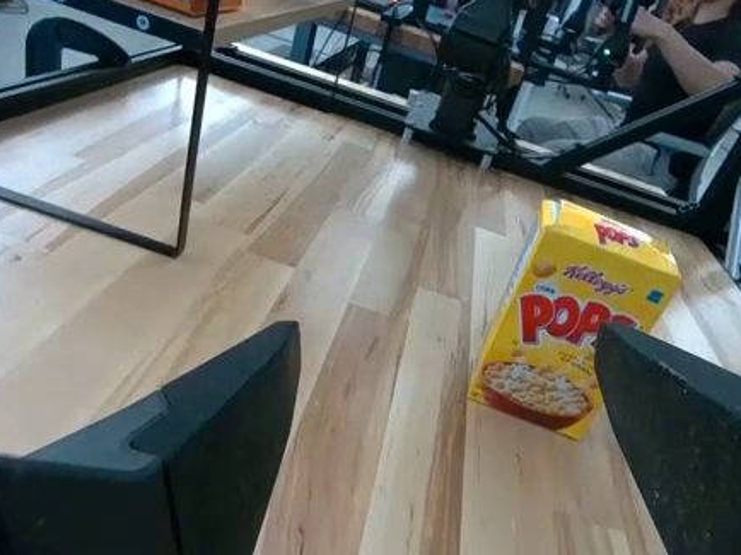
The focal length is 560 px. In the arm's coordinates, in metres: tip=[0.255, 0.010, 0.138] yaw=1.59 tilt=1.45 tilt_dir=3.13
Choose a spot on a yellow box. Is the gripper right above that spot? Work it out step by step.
Yellow box: pixel (572, 337)
Where the gripper would land: below the image
Error right in the image ≈ 0.109 m
Error up in the image ≈ 0.161 m
Image right, in the arm's axes = (cos(yaw), sin(yaw)) = (cos(1.59), sin(1.59)) = (-0.019, 1.000)
Image up, in the arm's axes = (-sin(yaw), cos(yaw)) = (-1.000, -0.019)
Move = error right · image right + error up · image up = 0.109 · (-0.019, 1.000) + 0.161 · (-1.000, -0.019) = (-0.163, 0.106) m
Target = tip + move = (0.255, 0.010) + (-0.163, 0.106) = (0.092, 0.116) m
Length of the move = √((-0.163)² + 0.106²) = 0.194 m
Lined up (within 0.02 m)? 0.194 ≥ 0.02, so no
